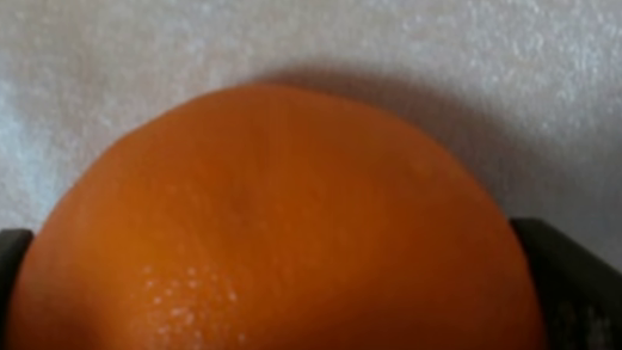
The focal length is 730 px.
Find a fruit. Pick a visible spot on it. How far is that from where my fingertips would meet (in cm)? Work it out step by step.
Where the fingertips would meet: pixel (262, 272), depth ≈ 12.0 cm
Fruit: pixel (269, 222), depth ≈ 7.9 cm
Forward = object depth − fingertip depth = 7.9 − 12.0 = -4.1 cm
Right of the fingertips ≈ 0.0 cm
Down from the fingertips ≈ -1.6 cm
Distance = √(forward² + right² + down²) = √((-4.1)² + 0.0² + (-1.6)²) = 4.4 cm
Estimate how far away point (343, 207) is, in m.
0.08
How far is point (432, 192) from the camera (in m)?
0.09
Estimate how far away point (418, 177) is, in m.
0.09
